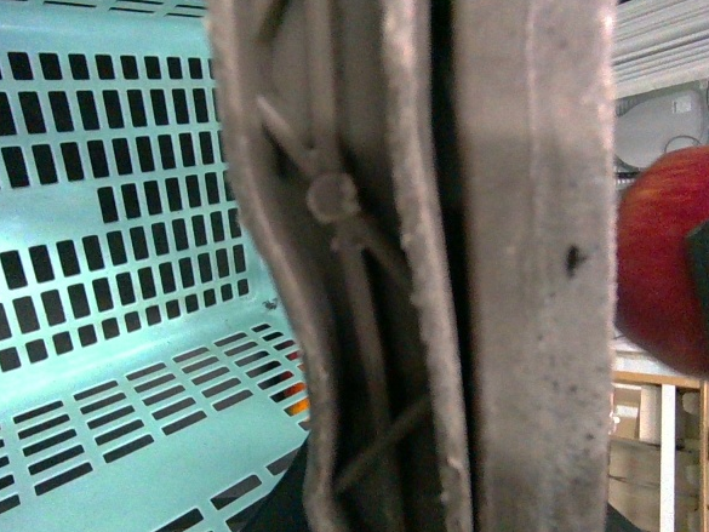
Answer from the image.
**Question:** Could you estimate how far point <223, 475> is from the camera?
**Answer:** About 234 mm

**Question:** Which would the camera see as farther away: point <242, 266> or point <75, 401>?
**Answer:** Point <242, 266>

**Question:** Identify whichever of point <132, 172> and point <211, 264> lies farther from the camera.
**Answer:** Point <211, 264>

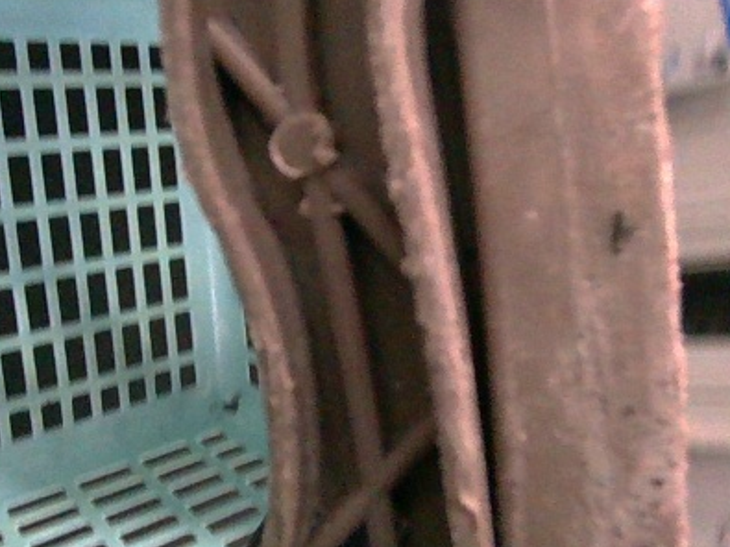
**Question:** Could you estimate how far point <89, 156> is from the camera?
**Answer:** About 312 mm

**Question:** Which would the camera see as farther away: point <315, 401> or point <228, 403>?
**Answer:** Point <228, 403>

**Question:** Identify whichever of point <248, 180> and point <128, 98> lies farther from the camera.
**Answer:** Point <128, 98>

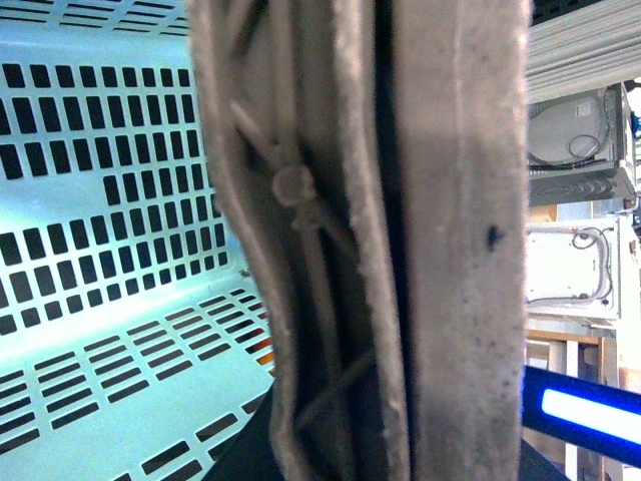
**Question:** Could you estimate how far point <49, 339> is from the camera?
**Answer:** About 277 mm

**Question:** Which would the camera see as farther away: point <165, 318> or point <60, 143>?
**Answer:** Point <165, 318>

